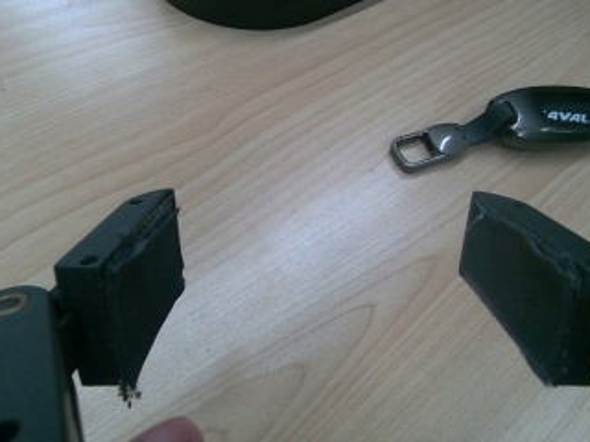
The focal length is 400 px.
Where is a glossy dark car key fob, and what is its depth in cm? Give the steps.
Pixel: (544, 116)
Edges: (505, 95), (513, 146)
Size in pixels = sqrt((513 - 505)^2 + (146 - 95)^2) = 52 px
Real size: about 2.9 cm
Depth = focal length * real size / size in pixels = 400 * 2.9 / 52 = 22.3 cm
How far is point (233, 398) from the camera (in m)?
0.149
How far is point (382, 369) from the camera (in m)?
0.160
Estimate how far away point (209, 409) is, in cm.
14.7
